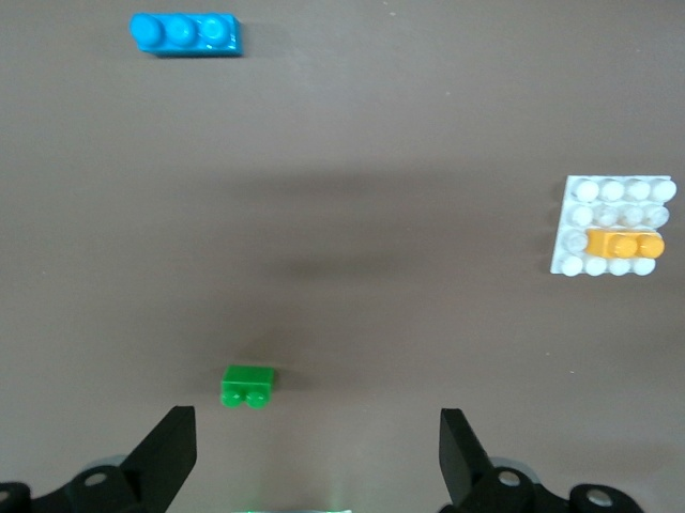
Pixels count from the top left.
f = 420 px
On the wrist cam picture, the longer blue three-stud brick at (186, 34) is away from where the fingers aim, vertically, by 25.5 cm up.
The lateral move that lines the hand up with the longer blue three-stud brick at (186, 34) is 14.0 cm left.
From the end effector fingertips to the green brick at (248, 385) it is 41.1 cm.
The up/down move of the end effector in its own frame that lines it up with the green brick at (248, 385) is 13.4 cm down.
